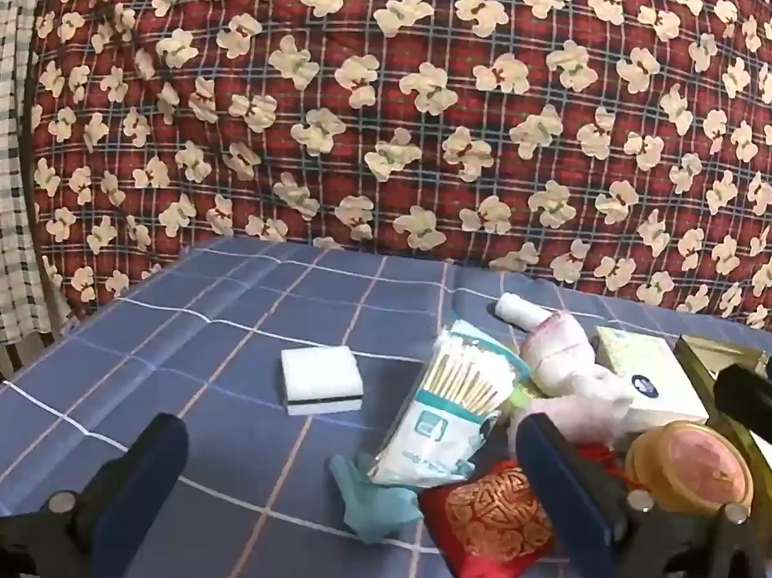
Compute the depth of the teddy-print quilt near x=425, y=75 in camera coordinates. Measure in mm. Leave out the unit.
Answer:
458
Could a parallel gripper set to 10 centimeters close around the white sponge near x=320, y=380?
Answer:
Yes.
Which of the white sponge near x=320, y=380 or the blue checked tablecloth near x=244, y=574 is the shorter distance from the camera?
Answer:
blue checked tablecloth
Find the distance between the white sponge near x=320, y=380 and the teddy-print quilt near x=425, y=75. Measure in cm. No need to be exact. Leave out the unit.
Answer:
42
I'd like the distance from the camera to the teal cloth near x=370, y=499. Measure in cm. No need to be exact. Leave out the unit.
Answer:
20
